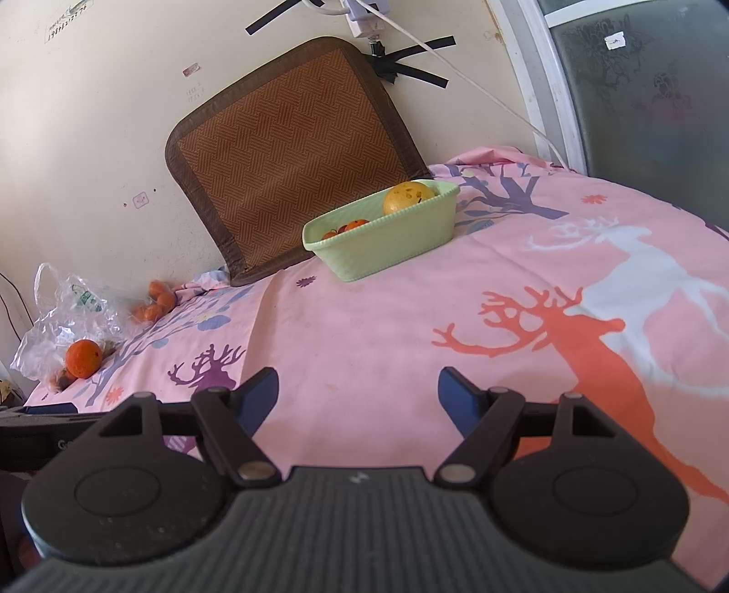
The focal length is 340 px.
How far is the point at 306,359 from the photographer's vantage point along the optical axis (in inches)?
10.01

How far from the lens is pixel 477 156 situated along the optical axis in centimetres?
53.5

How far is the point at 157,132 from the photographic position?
49.3 centimetres

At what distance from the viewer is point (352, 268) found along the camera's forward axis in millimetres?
340

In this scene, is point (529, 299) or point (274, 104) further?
point (274, 104)

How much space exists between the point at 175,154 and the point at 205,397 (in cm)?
57.2

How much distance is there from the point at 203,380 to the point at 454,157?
1.752 feet

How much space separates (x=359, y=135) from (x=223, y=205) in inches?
10.39

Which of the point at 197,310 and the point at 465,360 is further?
the point at 197,310

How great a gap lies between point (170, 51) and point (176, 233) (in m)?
0.36

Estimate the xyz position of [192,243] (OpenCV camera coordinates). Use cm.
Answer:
(-30.9, -9.2, 58.9)

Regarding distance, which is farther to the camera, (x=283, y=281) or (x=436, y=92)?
(x=436, y=92)

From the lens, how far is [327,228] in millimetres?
463

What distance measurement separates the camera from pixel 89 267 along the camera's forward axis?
577mm

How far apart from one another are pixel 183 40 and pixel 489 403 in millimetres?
685

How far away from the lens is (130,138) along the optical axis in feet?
1.60

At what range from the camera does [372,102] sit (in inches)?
19.53

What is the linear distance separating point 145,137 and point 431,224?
1.770 feet

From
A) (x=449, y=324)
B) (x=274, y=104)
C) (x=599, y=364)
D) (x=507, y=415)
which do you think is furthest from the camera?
(x=274, y=104)

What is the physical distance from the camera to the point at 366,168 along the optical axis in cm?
54.0

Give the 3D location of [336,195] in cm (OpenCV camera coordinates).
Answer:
(-3.4, -16.2, 55.9)

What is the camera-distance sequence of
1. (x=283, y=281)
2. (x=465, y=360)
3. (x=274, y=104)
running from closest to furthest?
1. (x=465, y=360)
2. (x=283, y=281)
3. (x=274, y=104)

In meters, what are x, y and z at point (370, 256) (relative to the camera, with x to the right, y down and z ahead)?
(0.015, -0.035, 0.334)
